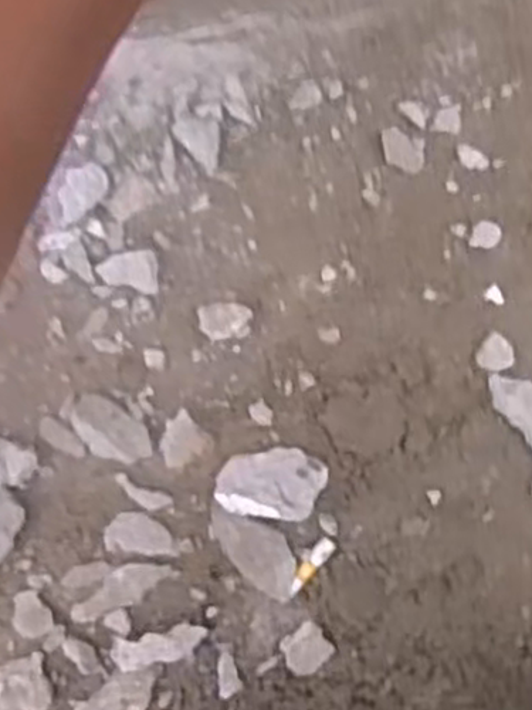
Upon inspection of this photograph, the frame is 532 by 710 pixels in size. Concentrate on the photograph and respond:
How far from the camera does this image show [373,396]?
0.486 m

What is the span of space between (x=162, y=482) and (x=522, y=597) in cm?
18.8

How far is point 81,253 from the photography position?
1.561 feet

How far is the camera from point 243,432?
0.486 m

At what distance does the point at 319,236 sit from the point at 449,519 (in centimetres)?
15.1

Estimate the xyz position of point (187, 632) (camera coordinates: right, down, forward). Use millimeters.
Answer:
(-38, 133, 471)

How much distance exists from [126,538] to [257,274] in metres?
0.140

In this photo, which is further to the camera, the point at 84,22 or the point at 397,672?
the point at 397,672

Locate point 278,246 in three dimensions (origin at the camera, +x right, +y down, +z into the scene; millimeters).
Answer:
(6, -51, 488)

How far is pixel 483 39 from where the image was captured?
49.4cm

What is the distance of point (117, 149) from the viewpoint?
47.8 cm

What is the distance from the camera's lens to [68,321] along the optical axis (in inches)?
18.71

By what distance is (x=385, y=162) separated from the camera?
0.492 m

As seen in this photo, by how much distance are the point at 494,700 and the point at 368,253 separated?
0.230 metres

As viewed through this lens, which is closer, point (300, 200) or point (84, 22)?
point (84, 22)

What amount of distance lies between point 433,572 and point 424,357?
0.349 feet

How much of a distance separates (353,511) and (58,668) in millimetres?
160

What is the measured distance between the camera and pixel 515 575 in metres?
0.491

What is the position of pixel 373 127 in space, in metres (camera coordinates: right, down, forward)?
(0.051, -0.107, 0.494)

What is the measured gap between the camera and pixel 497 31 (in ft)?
1.616
